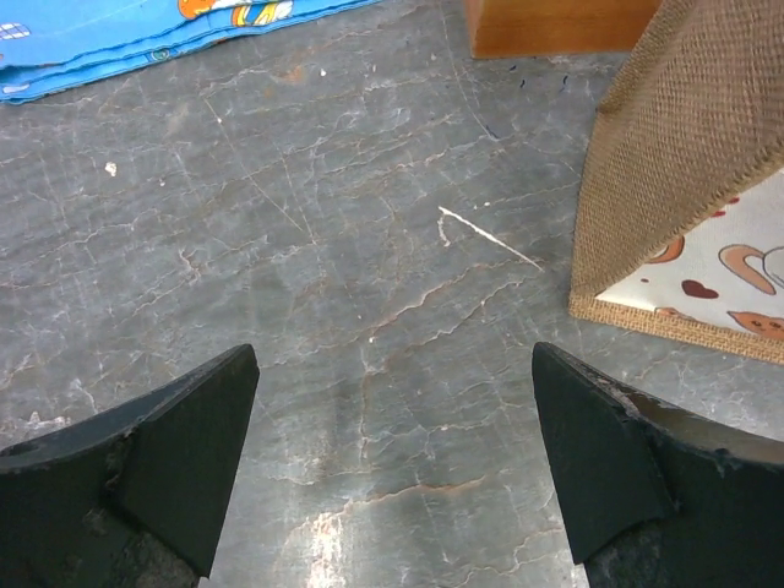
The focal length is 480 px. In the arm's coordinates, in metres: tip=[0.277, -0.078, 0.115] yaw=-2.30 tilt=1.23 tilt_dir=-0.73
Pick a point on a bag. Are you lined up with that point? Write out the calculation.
Bag: at (679, 233)
Going straight down, the gripper lands at: (394, 398)
Error right in the image ≈ 0.099 m
Error up in the image ≈ 0.041 m
Image right, in the arm's axes = (cos(yaw), sin(yaw)) = (cos(-2.30), sin(-2.30)) = (-0.666, -0.746)
Image up, in the arm's axes = (-sin(yaw), cos(yaw)) = (0.746, -0.666)
Move = error right × image right + error up × image up = 0.099 × (-0.666, -0.746) + 0.041 × (0.746, -0.666) = (-0.035, -0.101) m
Goal = tip + move = (0.277, -0.078) + (-0.035, -0.101) = (0.242, -0.179) m
Length of the move = √((-0.035)² + (-0.101)²) = 0.107 m
Lined up (within 0.02 m)? 0.107 ≥ 0.02, so no
